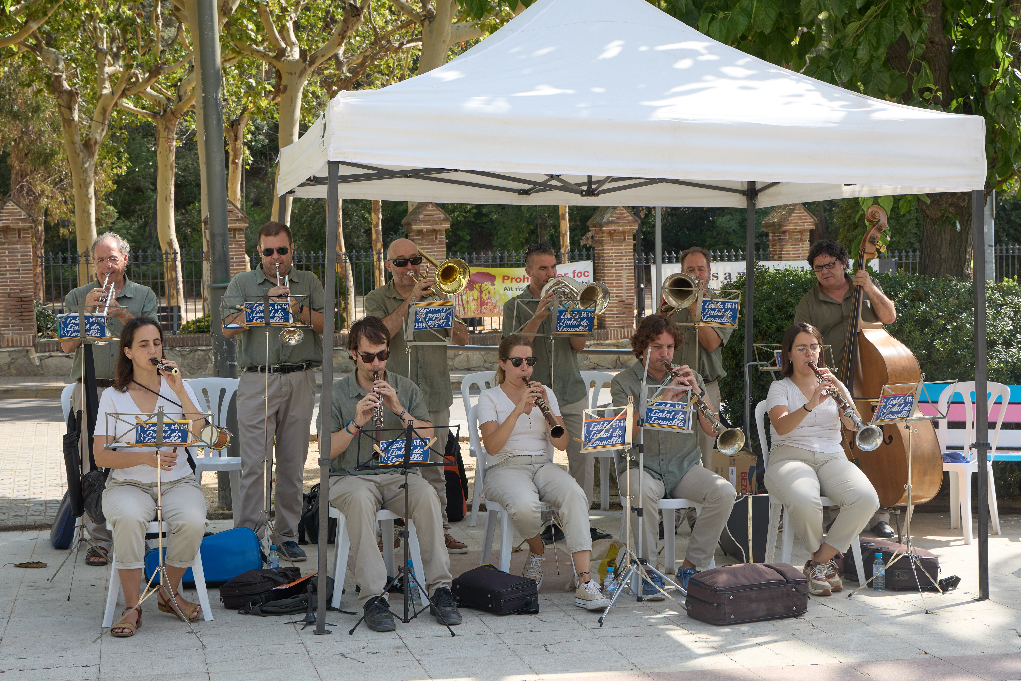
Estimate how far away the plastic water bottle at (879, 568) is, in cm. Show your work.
Edge pixels: (879, 551), (879, 590)
Actual size ≈ 19.5 cm
Apparent size = 590 − 551 = 39 px
Focal length ≈ 960 px
Distance = focal length × actual size / apparent size = 960 × 19.5 / 39 = 480.0 cm
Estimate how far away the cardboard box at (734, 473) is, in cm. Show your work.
Edge pixels: (711, 468), (755, 468)
Actual size ≈ 25.2 cm
Apparent size = 755 − 711 = 44 px
Distance = focal length × actual size / apparent size = 960 × 25.2 / 44 = 549.8 cm
